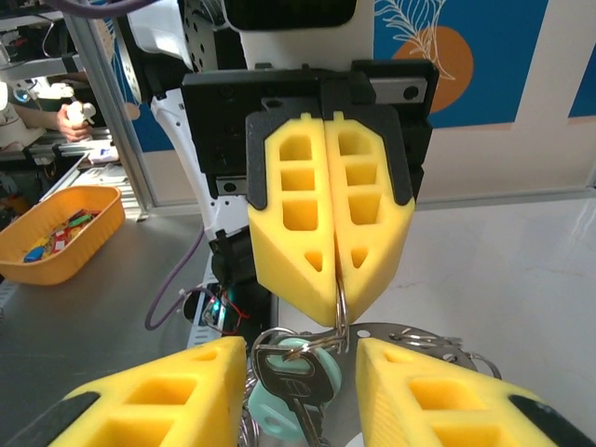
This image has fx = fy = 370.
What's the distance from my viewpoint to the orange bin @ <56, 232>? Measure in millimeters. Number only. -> 745
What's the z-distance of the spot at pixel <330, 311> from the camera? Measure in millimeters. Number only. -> 99
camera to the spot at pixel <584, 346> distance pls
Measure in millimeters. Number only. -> 471
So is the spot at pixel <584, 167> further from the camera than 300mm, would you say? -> yes
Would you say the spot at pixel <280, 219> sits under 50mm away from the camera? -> no
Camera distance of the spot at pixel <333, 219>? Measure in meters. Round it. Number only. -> 0.11
